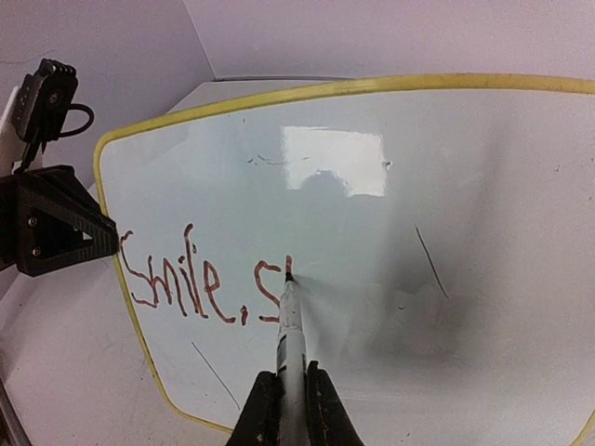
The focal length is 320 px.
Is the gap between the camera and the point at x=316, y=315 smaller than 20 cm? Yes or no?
Yes.

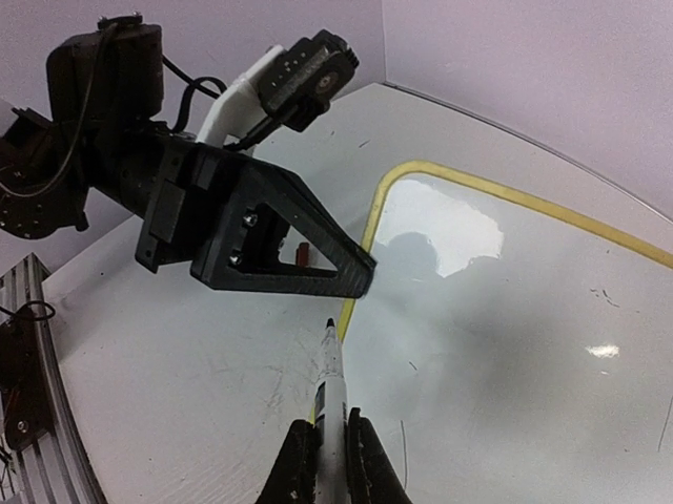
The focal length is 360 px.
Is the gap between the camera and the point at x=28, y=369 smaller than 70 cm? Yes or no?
Yes.

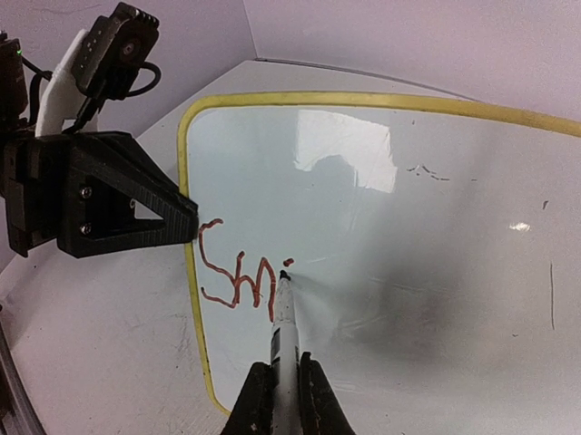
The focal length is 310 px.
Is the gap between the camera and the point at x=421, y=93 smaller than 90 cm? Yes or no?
Yes.

